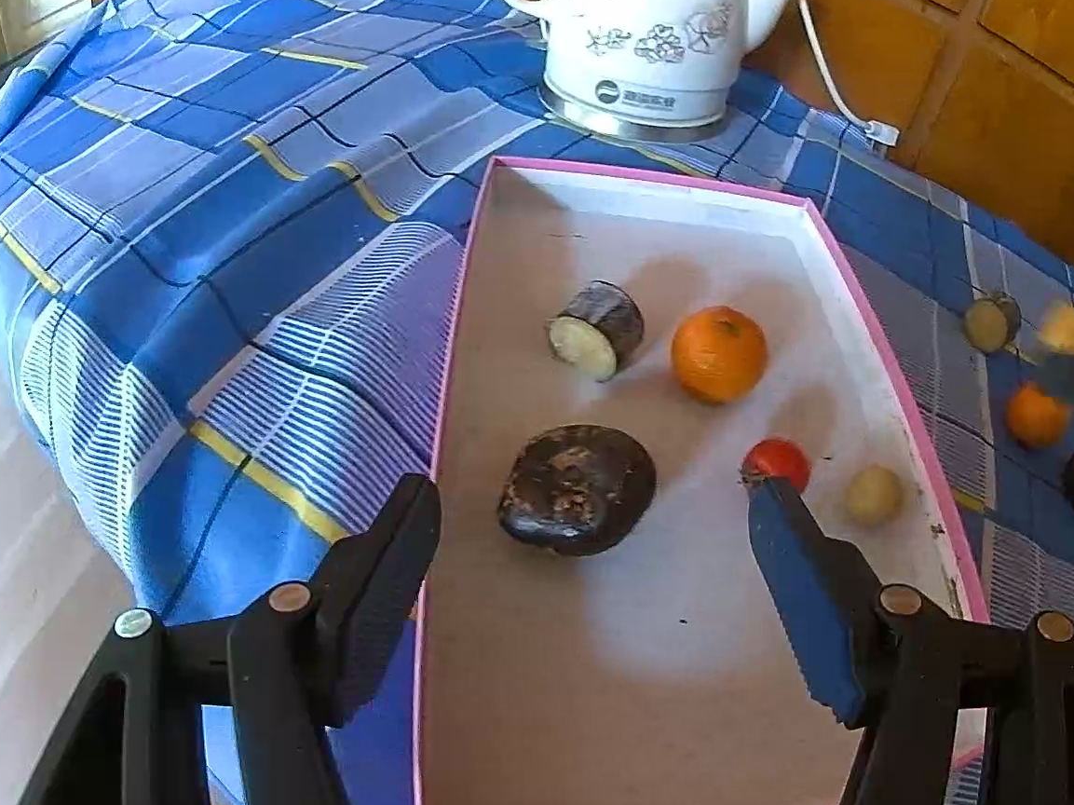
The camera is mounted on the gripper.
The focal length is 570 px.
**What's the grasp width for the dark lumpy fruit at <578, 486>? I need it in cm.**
Maybe 4.4 cm.

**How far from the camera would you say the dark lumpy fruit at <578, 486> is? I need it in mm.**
169 mm or so.

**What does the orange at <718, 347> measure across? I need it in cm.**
The orange at <718, 347>: about 3.8 cm.

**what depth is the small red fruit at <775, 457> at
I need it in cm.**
Somewhere near 19.5 cm.

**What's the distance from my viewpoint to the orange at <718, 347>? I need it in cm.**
Approximately 21.7 cm.

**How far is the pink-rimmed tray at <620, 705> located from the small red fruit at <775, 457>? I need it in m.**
Around 0.101 m.

